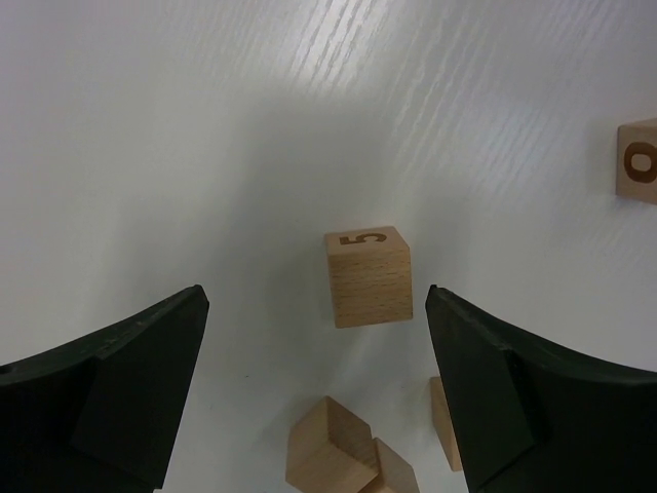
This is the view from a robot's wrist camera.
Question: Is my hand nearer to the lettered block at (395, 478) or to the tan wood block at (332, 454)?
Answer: The tan wood block

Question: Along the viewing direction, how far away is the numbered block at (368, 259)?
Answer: 0.145m

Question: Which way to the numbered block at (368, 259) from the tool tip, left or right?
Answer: Right

